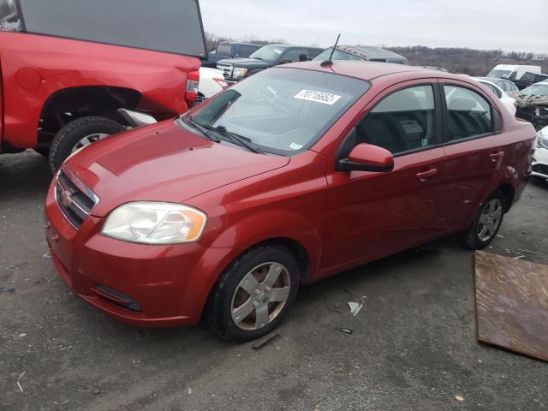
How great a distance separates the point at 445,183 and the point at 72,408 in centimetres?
304

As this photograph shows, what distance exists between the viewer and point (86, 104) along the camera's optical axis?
16.8 ft

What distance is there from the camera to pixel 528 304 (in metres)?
3.89

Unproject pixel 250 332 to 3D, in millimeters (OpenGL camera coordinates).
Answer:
(-145, -782, -2977)

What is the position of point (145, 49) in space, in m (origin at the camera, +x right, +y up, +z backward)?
(-1.36, 1.65, -5.11)

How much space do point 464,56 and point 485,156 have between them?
4935 cm

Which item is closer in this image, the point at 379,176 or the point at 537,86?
the point at 379,176

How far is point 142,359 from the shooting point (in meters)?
2.78

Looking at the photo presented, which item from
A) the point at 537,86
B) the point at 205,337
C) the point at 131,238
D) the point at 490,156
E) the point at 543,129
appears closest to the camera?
the point at 131,238

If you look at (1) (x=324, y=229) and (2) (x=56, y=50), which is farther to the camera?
(2) (x=56, y=50)

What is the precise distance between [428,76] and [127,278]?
2781 mm

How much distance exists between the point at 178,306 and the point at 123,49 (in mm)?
3289

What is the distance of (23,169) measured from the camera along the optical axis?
5836 millimetres

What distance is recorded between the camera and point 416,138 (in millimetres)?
3680

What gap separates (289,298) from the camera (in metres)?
3.12

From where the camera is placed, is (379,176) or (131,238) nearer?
(131,238)

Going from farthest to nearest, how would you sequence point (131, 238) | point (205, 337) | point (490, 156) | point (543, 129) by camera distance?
point (543, 129)
point (490, 156)
point (205, 337)
point (131, 238)

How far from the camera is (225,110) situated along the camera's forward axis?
12.4 feet

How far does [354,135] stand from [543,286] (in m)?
2.37

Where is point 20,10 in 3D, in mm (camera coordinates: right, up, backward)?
(-2302, 1766, -4391)

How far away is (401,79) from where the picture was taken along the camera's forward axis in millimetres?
3607

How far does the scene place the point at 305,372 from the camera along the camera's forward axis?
2.80 metres

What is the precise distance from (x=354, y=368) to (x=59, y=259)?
73.8 inches
